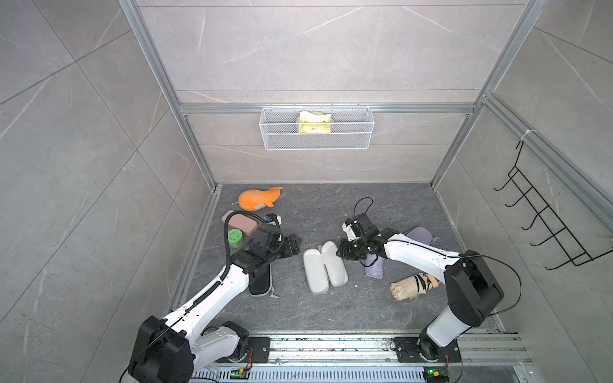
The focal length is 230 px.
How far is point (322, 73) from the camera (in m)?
0.842
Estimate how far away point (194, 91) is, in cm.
89.8
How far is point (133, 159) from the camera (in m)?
0.727
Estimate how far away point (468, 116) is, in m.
0.957
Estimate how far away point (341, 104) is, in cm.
92.2
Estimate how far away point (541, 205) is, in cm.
70.6
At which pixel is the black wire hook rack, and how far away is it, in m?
(541, 211), 0.690 m
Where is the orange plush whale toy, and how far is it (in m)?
(250, 200), 1.091 m
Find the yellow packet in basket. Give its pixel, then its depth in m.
(310, 121), 0.888 m
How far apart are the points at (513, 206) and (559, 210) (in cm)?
12.9
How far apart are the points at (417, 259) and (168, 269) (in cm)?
88.7
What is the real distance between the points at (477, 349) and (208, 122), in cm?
131.3
